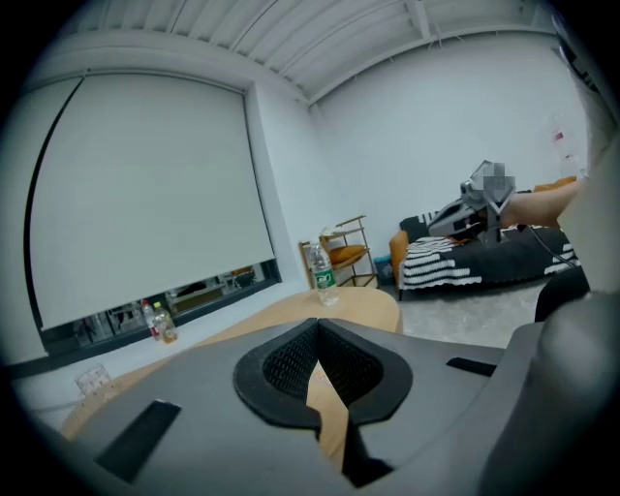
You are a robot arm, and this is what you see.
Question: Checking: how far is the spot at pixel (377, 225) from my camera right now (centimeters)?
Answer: 164.2 centimeters.

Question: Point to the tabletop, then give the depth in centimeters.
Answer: (362, 307), 39.9 centimeters

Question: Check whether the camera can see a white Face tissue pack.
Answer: No.

